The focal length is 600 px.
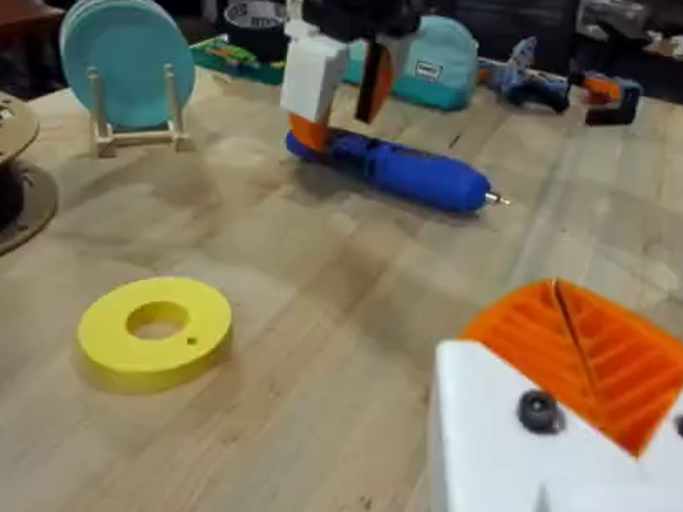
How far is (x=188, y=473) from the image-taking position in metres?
0.320

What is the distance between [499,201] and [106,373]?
1.174 feet

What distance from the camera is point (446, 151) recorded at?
0.666m

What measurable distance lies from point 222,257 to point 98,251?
90 mm

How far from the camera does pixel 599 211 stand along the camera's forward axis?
57.3 cm

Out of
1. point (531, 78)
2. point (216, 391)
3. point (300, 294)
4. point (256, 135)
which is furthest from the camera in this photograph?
point (531, 78)

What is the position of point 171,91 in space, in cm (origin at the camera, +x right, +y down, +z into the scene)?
(-16.2, -15.9, 61.1)

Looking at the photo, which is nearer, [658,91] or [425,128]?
[425,128]

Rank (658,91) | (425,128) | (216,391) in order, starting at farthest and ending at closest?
(658,91), (425,128), (216,391)

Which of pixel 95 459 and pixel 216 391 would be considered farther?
pixel 216 391

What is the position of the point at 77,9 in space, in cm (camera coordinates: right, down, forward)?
(-24.2, -22.9, 59.5)

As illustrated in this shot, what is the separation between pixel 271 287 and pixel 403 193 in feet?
0.568

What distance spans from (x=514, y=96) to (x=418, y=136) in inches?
7.43

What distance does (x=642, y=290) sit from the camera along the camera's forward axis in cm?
47.0

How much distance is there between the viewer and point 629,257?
508 mm

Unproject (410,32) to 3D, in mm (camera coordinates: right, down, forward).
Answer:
(58, -186, 501)

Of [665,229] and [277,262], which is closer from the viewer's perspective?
[277,262]

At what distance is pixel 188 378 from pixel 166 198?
22.2 centimetres

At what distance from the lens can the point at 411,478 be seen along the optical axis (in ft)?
1.054

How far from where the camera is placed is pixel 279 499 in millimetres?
309

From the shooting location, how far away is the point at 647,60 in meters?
1.674

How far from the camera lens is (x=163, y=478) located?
318 millimetres

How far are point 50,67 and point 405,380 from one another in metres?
2.255
